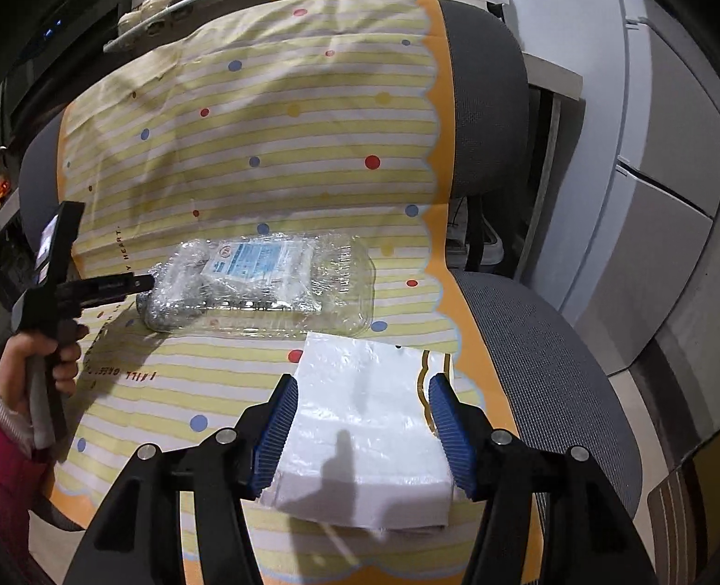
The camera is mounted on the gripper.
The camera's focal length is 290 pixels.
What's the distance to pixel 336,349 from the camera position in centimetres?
Approx. 22.0 centimetres
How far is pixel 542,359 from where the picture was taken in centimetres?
Approx. 20.4 centimetres
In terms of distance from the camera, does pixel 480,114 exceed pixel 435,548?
Yes
